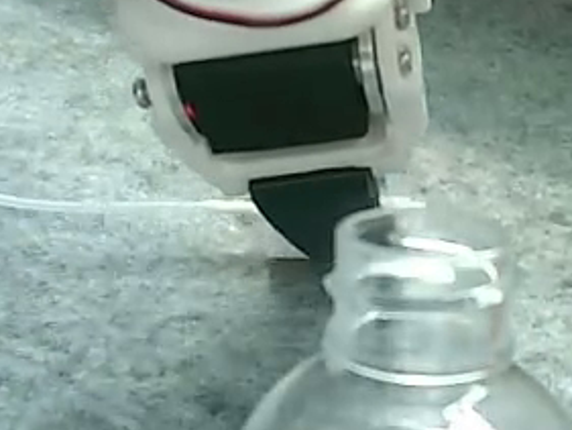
Could you tell me how far apart the surface at 145,316 and the surface at 562,180 really are? Answer in a sentence.
The straight-line distance between the surface at 145,316 and the surface at 562,180 is 5.2 in.

Range to the surface at 524,243? Answer in a sentence.
The camera sees the surface at 524,243 at a depth of 10.1 in.

How much distance lies between the surface at 84,337 and the surface at 115,333, point to point? Answer in a sentence.
The actual distance between the surface at 84,337 and the surface at 115,333 is close to 0.3 in.

From where the camera stands, is the surface at 115,333 or the surface at 11,90 closer? Answer in a sentence.
Of the surface at 115,333 and the surface at 11,90, the one in front from the camera's view is the surface at 115,333.

So how far away from us is the surface at 110,133 in this picture? Answer in a sentence.
Looking through the camera, the surface at 110,133 is about 11.6 in away.

